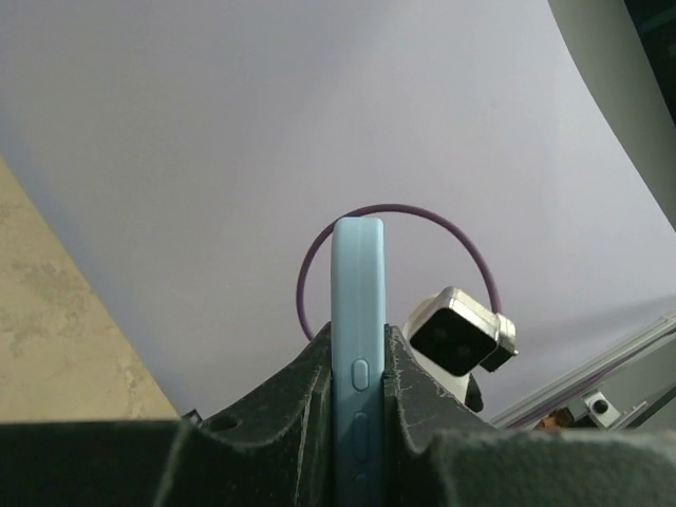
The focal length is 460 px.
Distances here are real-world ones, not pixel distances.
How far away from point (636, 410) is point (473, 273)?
338mm

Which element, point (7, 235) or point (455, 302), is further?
point (7, 235)

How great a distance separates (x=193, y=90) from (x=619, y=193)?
0.754m

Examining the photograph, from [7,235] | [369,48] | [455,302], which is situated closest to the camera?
[455,302]

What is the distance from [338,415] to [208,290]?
732 millimetres

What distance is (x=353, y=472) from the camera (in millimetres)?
97

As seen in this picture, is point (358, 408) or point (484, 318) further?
point (484, 318)

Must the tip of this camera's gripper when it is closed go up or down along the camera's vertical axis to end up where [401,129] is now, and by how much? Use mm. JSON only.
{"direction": "up", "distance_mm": 237}

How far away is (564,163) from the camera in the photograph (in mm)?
767

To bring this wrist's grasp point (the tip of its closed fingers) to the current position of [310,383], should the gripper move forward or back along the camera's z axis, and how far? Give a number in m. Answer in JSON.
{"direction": "back", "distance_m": 0.056}

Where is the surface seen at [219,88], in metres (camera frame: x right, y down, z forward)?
(-0.191, -0.269, 0.762)

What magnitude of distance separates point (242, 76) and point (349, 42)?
0.184 metres

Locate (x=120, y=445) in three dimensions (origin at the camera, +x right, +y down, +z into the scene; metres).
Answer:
(-0.015, 0.014, 0.034)

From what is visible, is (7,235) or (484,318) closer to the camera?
(484,318)

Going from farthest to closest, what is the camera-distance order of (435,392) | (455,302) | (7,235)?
(7,235)
(455,302)
(435,392)

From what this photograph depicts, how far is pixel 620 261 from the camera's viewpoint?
2.523 feet

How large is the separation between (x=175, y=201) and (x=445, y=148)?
1.514 ft

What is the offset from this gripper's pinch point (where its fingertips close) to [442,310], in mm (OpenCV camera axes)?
(52, 7, 111)

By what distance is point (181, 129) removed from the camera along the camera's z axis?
0.770 metres

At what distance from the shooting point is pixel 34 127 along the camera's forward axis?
771mm

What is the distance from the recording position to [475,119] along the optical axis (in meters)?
0.765

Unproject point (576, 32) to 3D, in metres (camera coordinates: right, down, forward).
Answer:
(1.157, -1.078, 2.084)

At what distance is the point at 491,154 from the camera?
76.9cm

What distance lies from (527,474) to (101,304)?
840 millimetres

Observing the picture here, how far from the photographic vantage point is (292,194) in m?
0.780

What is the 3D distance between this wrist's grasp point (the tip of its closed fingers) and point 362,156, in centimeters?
65.4

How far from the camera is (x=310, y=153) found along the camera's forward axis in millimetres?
773
